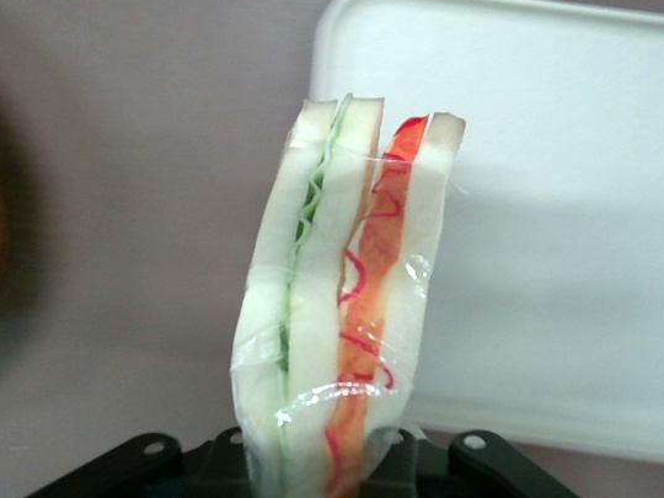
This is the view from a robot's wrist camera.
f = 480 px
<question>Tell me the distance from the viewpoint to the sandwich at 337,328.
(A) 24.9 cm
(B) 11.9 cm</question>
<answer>B</answer>
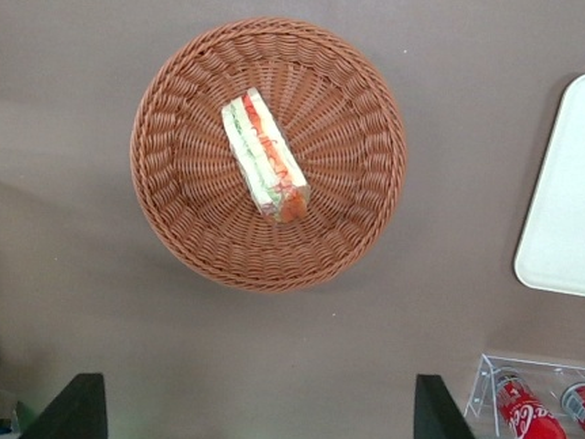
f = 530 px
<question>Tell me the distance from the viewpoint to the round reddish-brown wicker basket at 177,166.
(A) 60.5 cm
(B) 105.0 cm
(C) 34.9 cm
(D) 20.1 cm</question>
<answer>A</answer>
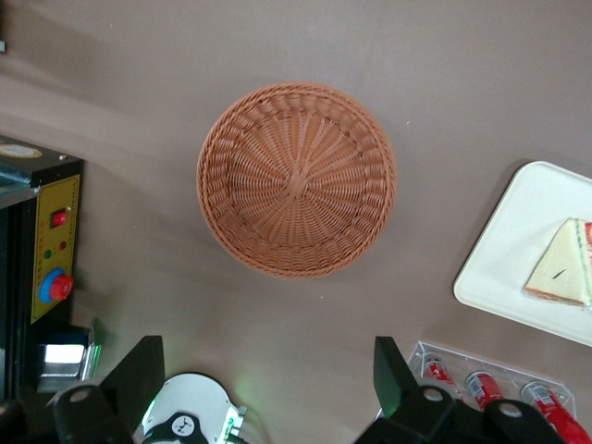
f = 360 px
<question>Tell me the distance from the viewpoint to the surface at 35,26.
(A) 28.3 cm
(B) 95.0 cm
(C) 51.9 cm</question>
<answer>C</answer>
